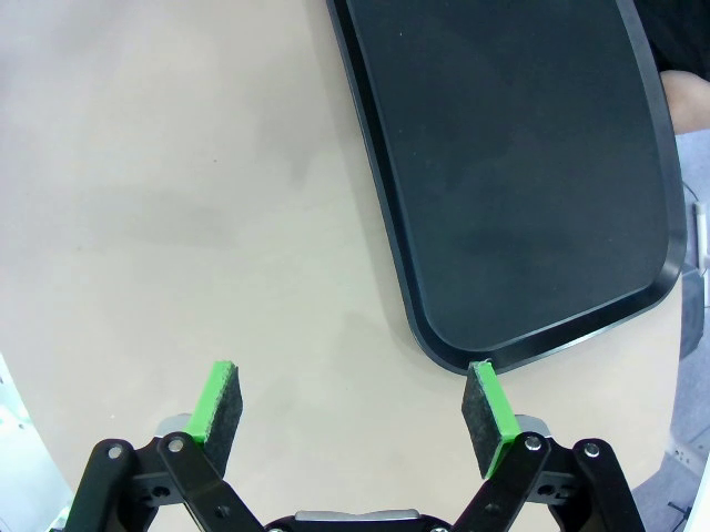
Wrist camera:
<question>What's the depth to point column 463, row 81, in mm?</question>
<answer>It's roughly 236mm from the lens.</answer>
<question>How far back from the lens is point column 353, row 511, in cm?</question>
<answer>About 28.9cm from the camera.</answer>
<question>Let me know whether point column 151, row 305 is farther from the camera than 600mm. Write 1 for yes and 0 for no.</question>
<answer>0</answer>
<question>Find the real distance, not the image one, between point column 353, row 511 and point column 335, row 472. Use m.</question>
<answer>That's roughly 0.046m.</answer>
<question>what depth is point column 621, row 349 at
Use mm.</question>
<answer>292mm.</answer>
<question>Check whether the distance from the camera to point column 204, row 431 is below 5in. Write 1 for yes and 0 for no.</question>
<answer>1</answer>
